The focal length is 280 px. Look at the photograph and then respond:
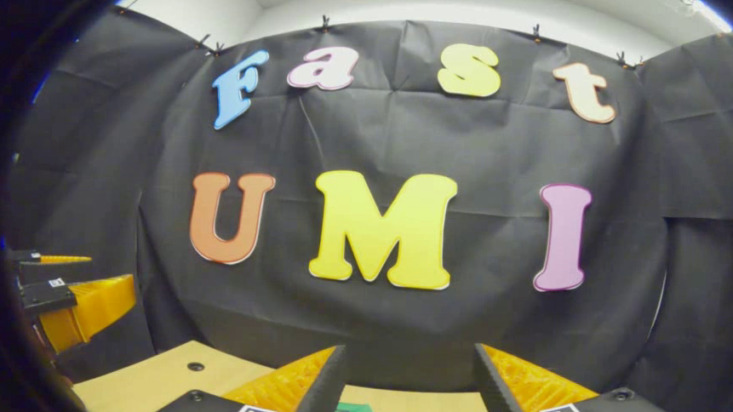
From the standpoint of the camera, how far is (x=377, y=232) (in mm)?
662

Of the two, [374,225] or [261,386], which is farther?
[374,225]

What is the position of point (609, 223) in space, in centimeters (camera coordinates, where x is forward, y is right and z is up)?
(52.2, 65.5, -3.4)

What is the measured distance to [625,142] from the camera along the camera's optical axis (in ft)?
1.811

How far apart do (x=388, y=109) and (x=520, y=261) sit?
0.590m

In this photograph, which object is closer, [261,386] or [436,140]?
[261,386]

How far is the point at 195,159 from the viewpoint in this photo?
0.802 metres

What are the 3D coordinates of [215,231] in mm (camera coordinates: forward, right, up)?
(724, -453, -74)

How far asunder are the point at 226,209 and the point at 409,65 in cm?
75.0

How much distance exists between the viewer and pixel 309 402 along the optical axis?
77mm

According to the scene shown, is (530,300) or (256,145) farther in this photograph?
(256,145)

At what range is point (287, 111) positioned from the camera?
0.783 metres

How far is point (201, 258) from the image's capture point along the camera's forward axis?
0.709m

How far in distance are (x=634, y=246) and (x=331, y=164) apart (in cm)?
91.3

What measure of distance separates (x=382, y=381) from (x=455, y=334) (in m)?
0.255

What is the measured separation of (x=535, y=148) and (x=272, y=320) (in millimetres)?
909

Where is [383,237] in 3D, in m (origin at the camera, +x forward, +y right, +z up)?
(0.657, 0.041, -0.085)

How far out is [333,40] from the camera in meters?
0.863

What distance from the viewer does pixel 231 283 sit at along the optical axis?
678mm

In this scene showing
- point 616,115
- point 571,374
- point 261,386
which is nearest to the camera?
point 261,386

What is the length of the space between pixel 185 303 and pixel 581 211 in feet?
3.987

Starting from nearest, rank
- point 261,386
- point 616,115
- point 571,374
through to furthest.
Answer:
point 261,386 → point 571,374 → point 616,115

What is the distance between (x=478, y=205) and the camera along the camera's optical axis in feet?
2.064
